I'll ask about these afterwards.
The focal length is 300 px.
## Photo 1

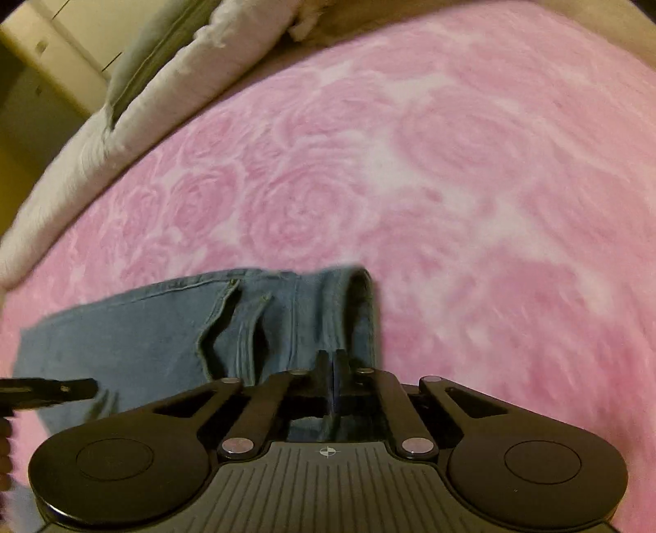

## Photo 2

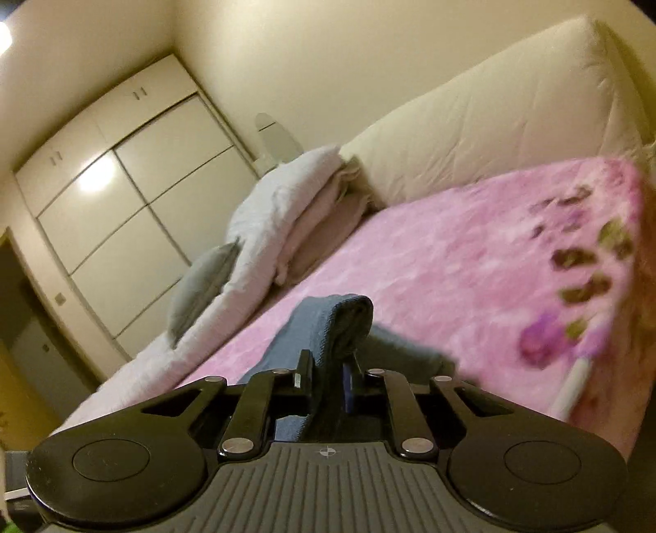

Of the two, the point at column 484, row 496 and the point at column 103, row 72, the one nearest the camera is the point at column 484, row 496.
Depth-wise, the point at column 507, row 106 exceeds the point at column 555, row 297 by 0.228 meters.
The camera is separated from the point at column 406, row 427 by 0.064 meters.
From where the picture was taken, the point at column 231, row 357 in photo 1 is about 0.190 meters away.
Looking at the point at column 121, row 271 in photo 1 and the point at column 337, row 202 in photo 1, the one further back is the point at column 121, row 271 in photo 1.
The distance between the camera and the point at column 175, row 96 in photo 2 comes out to 1.861 meters.
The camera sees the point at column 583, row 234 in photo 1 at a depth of 0.150 meters.
